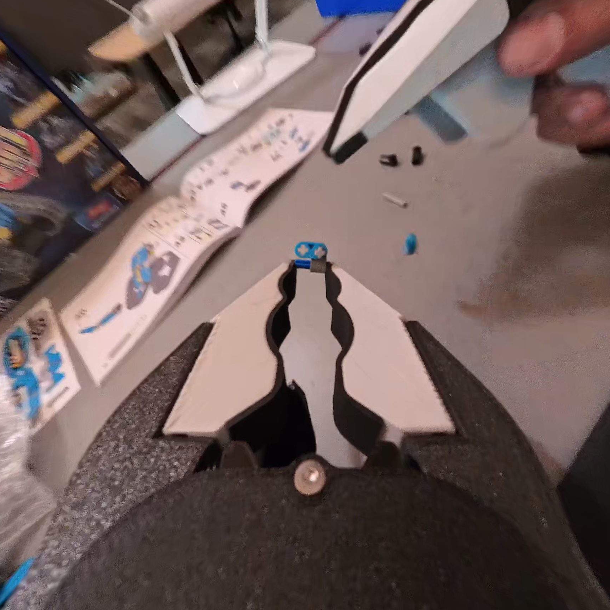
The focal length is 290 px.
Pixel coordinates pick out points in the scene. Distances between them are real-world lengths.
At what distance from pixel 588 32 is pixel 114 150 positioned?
0.433m

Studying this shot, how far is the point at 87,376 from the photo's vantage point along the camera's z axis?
0.874ft

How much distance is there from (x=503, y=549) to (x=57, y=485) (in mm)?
293

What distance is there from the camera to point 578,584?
0.144ft

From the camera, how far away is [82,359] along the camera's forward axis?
0.279 m

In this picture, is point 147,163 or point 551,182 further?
point 147,163

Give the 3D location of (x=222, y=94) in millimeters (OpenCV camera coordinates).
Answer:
(-133, -347, 456)

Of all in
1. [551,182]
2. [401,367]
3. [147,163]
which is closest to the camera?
[401,367]

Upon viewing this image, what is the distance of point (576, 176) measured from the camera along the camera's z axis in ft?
0.609

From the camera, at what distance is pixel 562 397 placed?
0.139 meters

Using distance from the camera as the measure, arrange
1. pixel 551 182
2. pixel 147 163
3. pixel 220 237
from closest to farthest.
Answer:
pixel 551 182 < pixel 220 237 < pixel 147 163

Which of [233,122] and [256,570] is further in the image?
[233,122]

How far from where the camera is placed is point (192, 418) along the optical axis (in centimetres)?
6.8

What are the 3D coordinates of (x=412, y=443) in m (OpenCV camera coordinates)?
(0.024, 0.030, 0.063)

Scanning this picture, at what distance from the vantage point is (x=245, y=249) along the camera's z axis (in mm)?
272

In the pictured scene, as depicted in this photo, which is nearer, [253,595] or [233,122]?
[253,595]

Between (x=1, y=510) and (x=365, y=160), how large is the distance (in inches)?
15.17

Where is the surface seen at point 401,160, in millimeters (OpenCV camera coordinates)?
(90, -134, 253)

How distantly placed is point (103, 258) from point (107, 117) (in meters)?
3.813

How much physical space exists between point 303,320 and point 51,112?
0.346 metres

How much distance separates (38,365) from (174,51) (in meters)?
0.415

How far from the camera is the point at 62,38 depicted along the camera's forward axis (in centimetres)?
29.5

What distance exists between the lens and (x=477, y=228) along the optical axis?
19.6 centimetres
